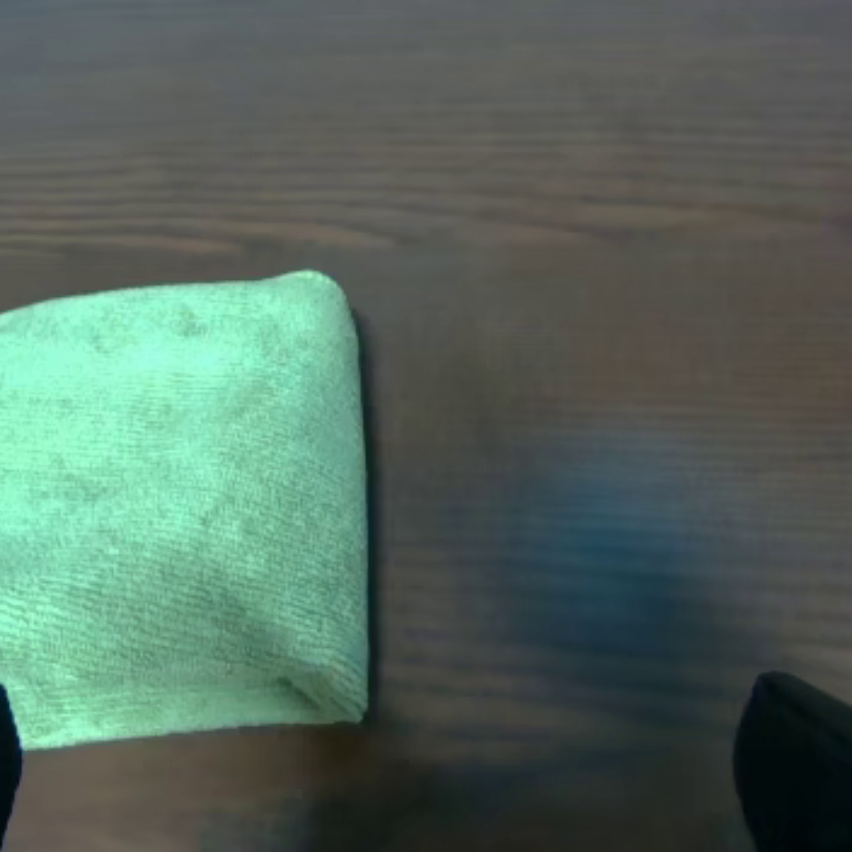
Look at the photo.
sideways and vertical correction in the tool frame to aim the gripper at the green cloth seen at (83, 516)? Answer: left 2.7 inches, down 1.2 inches
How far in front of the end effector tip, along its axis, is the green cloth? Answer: 3.6 inches
